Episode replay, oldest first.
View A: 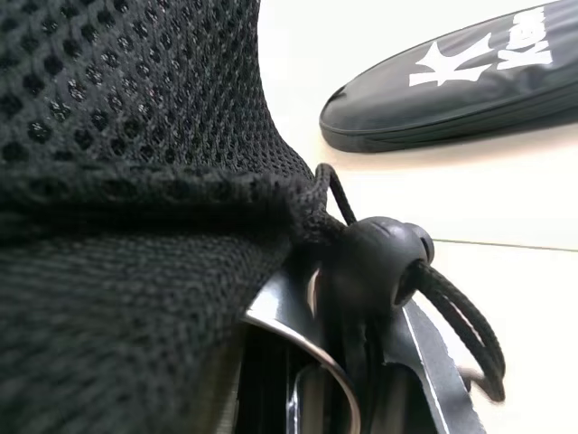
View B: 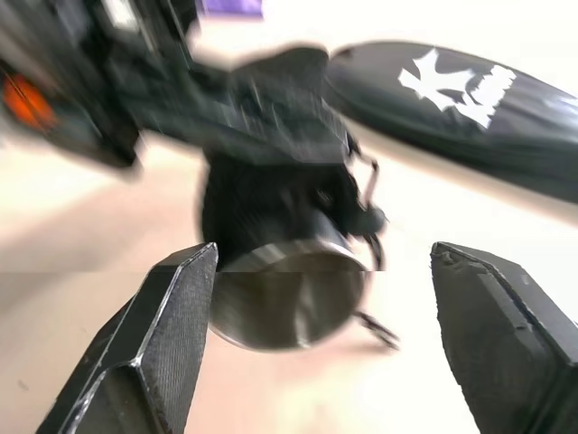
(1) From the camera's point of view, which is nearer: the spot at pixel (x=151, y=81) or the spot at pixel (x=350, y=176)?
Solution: That's the spot at pixel (x=151, y=81).
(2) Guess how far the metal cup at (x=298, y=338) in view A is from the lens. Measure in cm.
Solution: It's about 5.9 cm away.
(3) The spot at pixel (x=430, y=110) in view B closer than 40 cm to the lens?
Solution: Yes.
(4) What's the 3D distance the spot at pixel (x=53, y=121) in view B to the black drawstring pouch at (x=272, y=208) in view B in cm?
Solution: Somewhere around 7.3 cm.
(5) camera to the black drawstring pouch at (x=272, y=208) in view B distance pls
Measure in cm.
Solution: About 12.7 cm.
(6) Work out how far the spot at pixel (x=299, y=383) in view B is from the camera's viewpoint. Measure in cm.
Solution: It's roughly 17.5 cm from the lens.
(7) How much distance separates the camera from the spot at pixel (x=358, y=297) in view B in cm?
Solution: Somewhere near 13.2 cm.
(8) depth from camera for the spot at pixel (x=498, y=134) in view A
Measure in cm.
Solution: Its depth is about 23.6 cm.
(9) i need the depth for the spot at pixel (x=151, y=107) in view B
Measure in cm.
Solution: Approximately 10.9 cm.
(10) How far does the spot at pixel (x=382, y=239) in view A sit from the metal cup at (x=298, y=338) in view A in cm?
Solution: roughly 2.3 cm
